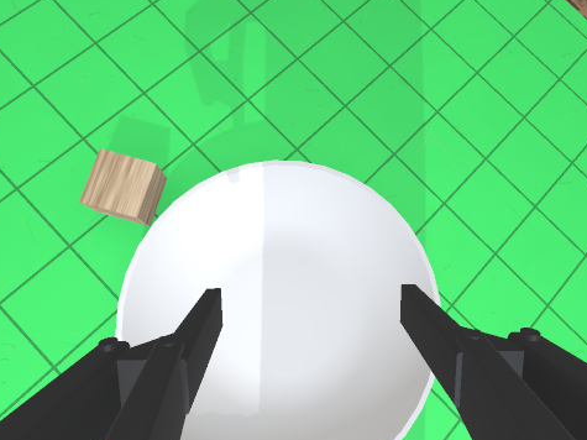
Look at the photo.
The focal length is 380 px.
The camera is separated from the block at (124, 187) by twenty-one centimetres.
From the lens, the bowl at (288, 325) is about twenty-three centimetres away.
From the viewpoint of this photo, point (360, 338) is twenty-four centimetres away.
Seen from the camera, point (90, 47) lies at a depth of twenty-six centimetres.
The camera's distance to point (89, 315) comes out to twenty-three centimetres.
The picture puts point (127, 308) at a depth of twenty centimetres.
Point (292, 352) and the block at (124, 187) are fourteen centimetres apart.
